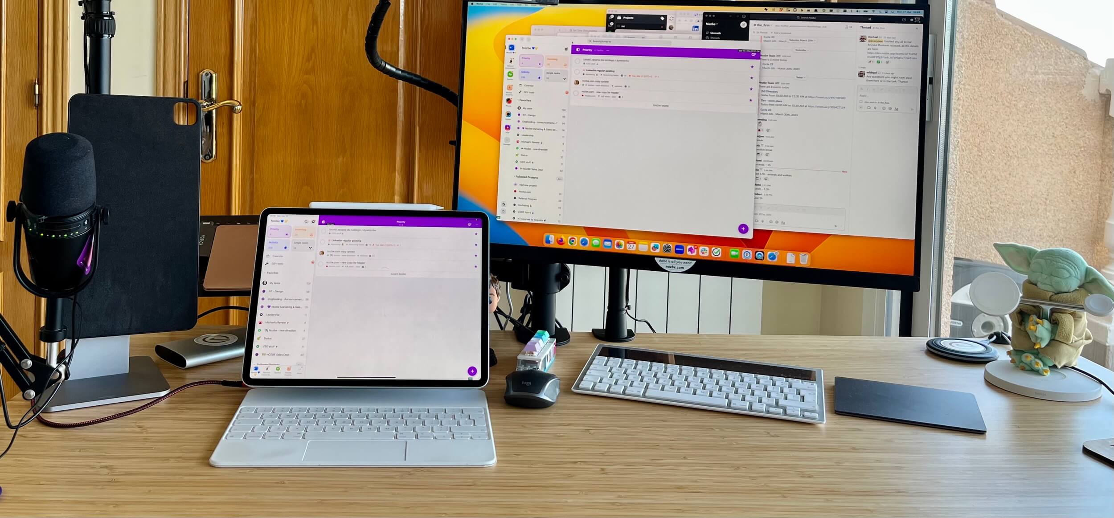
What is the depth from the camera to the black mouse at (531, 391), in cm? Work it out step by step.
Edge pixels: (505, 390), (559, 390)
True span across the line of sight: about 6.3 cm
Span in the image = 559 - 505 = 54 px
Focal length: about 760 px
Distance = focal length * true span / span in the image = 760 * 6.3 / 54 = 88.7 cm
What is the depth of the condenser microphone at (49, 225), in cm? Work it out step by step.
Edge pixels: (43, 134), (67, 297)
True span across the line of sight: about 16.7 cm
Span in the image = sqrt((67 - 43)^2 + (297 - 134)^2) = 165 px
Distance = focal length * true span / span in the image = 760 * 16.7 / 165 = 76.9 cm
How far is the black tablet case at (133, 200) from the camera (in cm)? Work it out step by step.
Edge pixels: (133, 96), (142, 334)
True span across the line of sight: about 28.5 cm
Span in the image = sqrt((142 - 133)^2 + (334 - 96)^2) = 238 px
Distance = focal length * true span / span in the image = 760 * 28.5 / 238 = 91.0 cm
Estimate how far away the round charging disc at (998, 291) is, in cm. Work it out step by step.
Edge pixels: (969, 295), (1021, 295)
True span across the line of sight: about 6.7 cm
Span in the image = 1021 - 969 = 52 px
Distance = focal length * true span / span in the image = 760 * 6.7 / 52 = 97.9 cm
